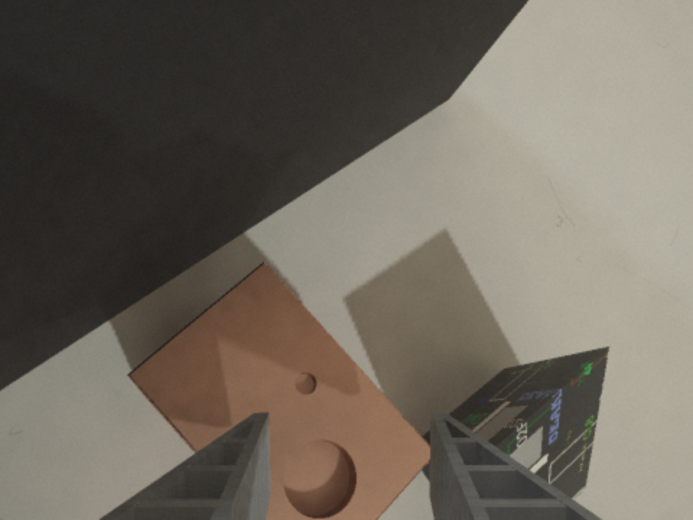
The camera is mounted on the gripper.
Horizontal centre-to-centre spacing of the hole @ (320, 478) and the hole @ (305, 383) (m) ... 0.022 m
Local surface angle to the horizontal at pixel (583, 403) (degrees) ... 51 deg
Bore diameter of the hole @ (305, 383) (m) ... 0.005 m
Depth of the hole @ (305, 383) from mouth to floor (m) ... 0.004 m
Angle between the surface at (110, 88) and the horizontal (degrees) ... 90 deg
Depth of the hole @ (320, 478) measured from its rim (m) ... 0.007 m
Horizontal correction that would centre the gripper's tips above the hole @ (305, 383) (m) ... 0.016 m
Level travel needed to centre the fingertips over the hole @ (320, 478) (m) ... 0.006 m
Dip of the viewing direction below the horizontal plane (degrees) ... 69 deg
